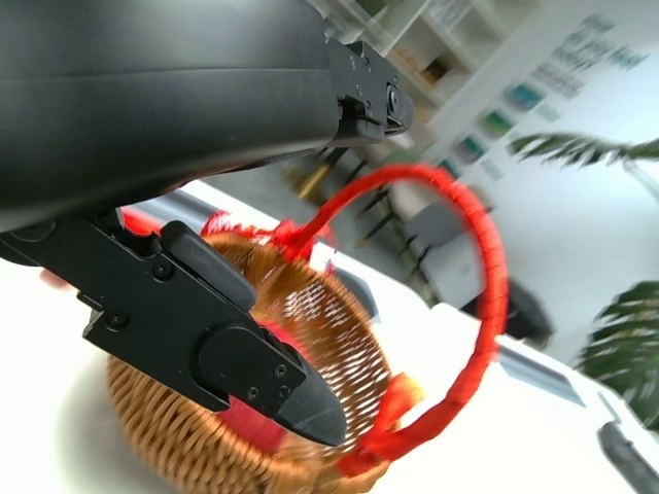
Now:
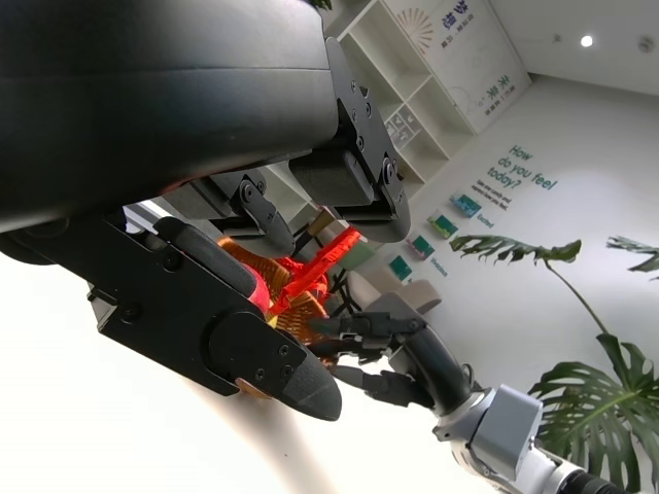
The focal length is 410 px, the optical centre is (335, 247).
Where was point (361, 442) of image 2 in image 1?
[425, 454]
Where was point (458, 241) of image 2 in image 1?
[518, 142]
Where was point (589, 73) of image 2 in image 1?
out of view
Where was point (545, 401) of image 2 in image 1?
[619, 326]
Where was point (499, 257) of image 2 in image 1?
[570, 161]
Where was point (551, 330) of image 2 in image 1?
[621, 237]
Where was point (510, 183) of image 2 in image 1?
[580, 65]
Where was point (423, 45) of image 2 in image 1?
out of view
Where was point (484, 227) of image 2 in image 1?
[548, 122]
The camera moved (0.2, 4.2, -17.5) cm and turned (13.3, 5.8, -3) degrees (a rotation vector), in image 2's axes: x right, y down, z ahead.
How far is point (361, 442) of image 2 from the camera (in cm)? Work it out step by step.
Same point in image 1: (425, 454)
Lens distortion: small
Corrected for the turn = (425, 454) rotated by (-13.3, -5.8, 3) degrees = (378, 591)
Disparity in y = 591 − 442 = 149 px
Pixels from centre = 591 − 247 = 344 px
Depth = (focal length × move down − pixels from centre × move ahead) ÷ disparity = (410 × 4.2 − 344 × (-17.5)) ÷ 149 = (1722 − (-6020)) ÷ 149 = 7742 ÷ 149 = 52.0 cm
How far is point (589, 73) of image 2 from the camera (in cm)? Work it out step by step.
Same point in image 1: out of view, so can't triangulate
Estimated depth ≈ 315.7 cm
